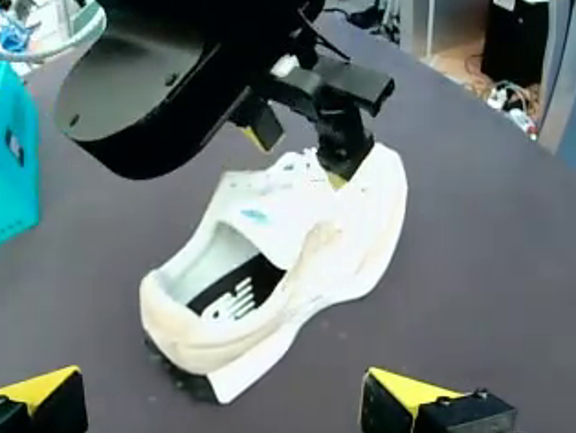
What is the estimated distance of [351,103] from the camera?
147 mm

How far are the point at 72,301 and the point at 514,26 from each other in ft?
7.15

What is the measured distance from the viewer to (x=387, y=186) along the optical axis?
13.62 inches

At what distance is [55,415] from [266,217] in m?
0.20

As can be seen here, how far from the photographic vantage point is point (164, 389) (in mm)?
294

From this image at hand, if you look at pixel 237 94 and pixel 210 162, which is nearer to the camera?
pixel 237 94

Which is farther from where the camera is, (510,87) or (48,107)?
(510,87)

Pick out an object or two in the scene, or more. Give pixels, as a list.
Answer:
- shoe [276,266]

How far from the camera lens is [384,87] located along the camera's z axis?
0.455ft

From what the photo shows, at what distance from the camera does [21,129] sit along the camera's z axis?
49.9 centimetres

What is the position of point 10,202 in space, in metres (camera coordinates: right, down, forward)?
(-0.343, -0.020, 0.394)

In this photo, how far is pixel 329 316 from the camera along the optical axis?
0.33 meters

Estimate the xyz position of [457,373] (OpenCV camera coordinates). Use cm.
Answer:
(14.7, 12.8, 28.6)

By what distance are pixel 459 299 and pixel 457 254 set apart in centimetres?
5.1

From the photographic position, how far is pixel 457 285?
1.111 feet

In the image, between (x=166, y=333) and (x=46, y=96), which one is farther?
(x=46, y=96)

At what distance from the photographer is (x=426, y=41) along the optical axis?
1952 mm

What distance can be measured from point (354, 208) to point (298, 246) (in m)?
0.08
